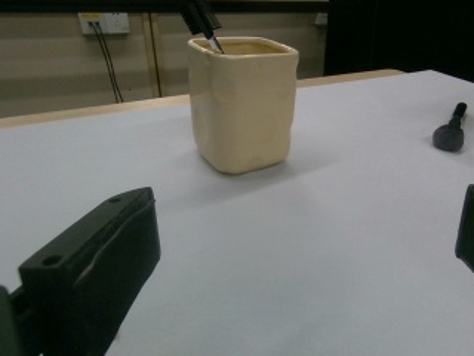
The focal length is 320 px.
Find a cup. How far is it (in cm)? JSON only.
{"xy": [242, 80], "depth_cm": 25.2}
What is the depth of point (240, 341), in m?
0.170
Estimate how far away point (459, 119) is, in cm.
42.3
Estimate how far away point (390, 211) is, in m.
0.273
